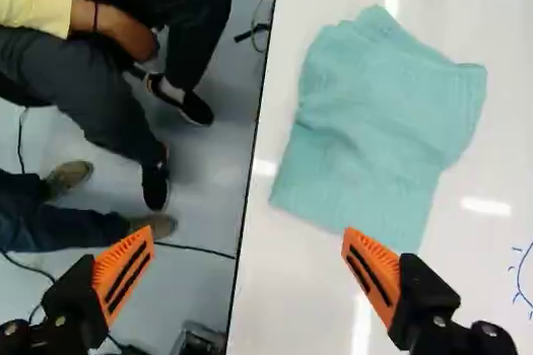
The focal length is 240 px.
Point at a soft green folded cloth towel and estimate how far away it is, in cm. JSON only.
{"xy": [382, 120], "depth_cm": 24.0}
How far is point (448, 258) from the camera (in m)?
0.251
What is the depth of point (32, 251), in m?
0.612
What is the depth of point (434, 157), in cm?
24.4
